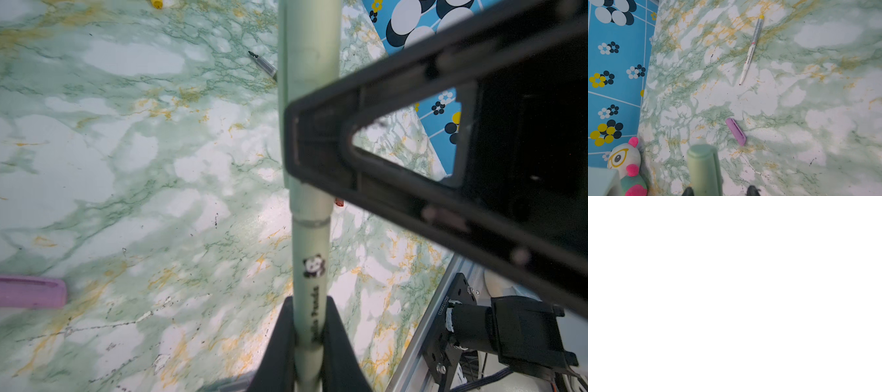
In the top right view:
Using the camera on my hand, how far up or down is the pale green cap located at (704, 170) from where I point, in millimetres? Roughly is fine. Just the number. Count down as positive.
-29
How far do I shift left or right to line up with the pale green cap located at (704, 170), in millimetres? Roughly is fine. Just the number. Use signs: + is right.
-6
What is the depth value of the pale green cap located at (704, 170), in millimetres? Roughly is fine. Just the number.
73
